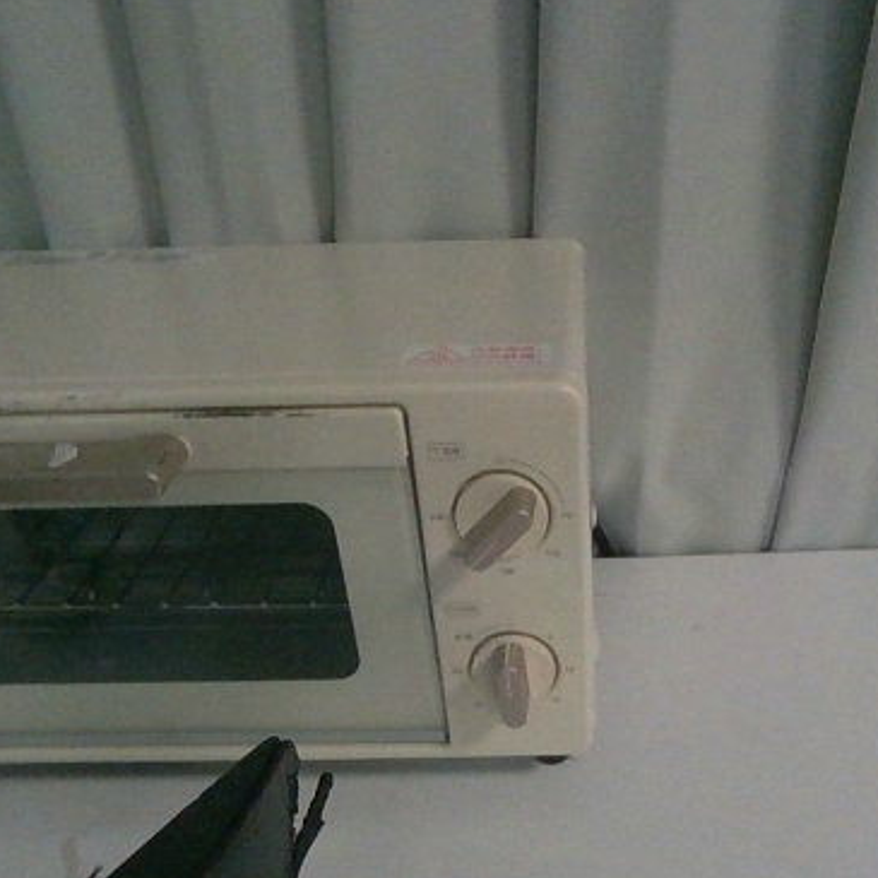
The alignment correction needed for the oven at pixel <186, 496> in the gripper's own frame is 5.9 in left and 3.8 in down.
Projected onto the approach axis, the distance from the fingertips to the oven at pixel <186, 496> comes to 9.3 in.
